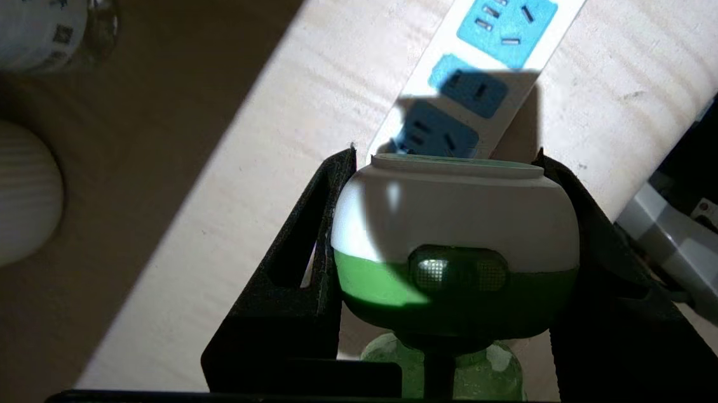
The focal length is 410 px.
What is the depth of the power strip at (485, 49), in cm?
19.0
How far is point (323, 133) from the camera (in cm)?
23.0
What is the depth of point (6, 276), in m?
0.262
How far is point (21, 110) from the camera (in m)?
0.250
